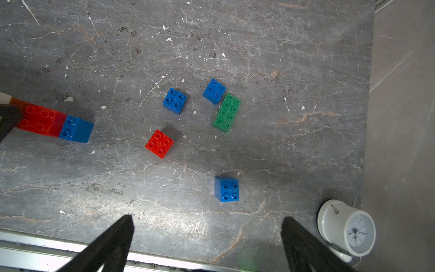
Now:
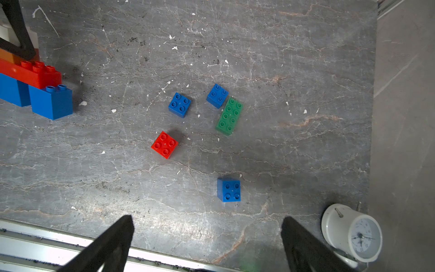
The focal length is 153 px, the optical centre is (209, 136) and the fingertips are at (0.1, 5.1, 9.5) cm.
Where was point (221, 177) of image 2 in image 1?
[219, 176]
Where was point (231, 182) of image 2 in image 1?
[230, 181]
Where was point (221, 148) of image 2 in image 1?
[219, 146]
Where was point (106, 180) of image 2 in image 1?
[97, 181]
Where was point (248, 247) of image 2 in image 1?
[246, 245]
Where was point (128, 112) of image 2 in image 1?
[120, 109]
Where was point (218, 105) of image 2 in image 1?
[215, 102]
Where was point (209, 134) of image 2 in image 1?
[205, 131]
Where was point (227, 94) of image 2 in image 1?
[224, 89]
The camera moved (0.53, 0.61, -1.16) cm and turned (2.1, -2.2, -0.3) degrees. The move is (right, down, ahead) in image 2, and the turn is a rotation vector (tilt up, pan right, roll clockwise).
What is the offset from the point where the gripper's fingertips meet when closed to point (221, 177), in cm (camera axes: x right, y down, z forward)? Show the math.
Match in image 1: (219, 176)
Lens distortion: small
Without the rotation = (219, 176) rotated by (-2.1, 2.2, 0.3) degrees = (225, 182)
Parallax in y = 182 - 177 = 5 px, too small to triangulate
Depth by eye: about 29.5 cm
Right of the camera: about 2.4 cm
Down from the camera: about 7.5 cm
Offset = (right, down, depth) - fingertips = (2.4, 7.5, 29.5) - (0.1, 5.1, 9.5) = (2.3, 2.4, 20.0) cm
If I closed now, would that point be between the fingertips? no
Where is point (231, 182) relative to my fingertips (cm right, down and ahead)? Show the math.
Match in image 1: (230, 181)
Lens distortion: small
Without the rotation = (230, 181) rotated by (-2.1, 2.2, 0.3) degrees = (236, 188)
Parallax in y = 188 - 182 = 6 px, too small to triangulate
Depth by eye: about 25.7 cm
Right of the camera: about 3.8 cm
Down from the camera: about 7.2 cm
Offset = (right, down, depth) - fingertips = (3.8, 7.2, 25.7) - (0.1, 5.1, 9.5) = (3.7, 2.1, 16.2) cm
If I closed now, would that point be between the fingertips? no
